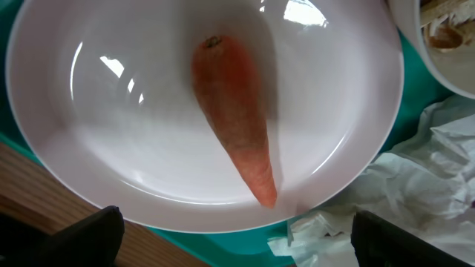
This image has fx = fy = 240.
vertical gripper jog to the plate at (117, 133) in wrist frame - up: 0.012 meters
estimated depth of the plate at (117, 133) - 0.139 meters
the plate at (117, 133) sideways correction - left: 0.069 meters
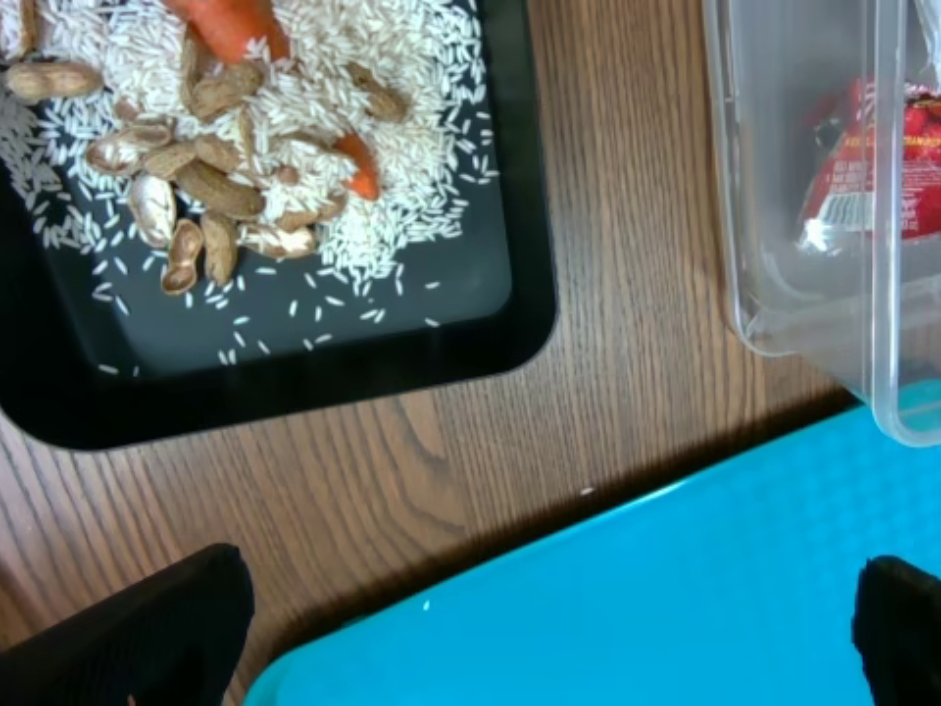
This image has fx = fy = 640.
estimated depth of the tray at (46, 334) - 0.225 meters
the tray at (46, 334) sideways correction - left: 0.182 meters
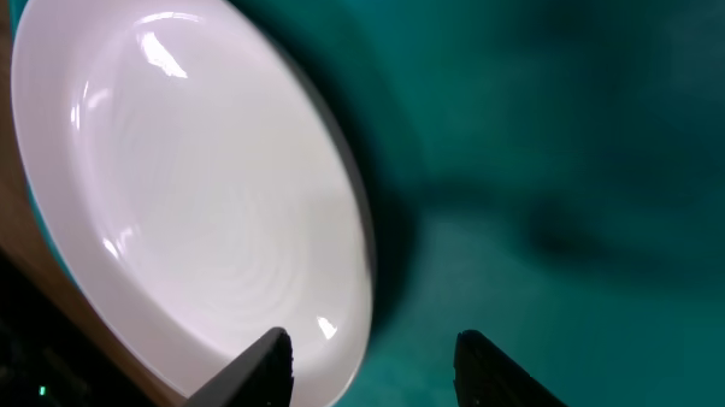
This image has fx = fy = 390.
estimated depth of the plate at (187, 159) - 0.159 meters
the plate at (187, 159) sideways correction - left: 0.076 meters
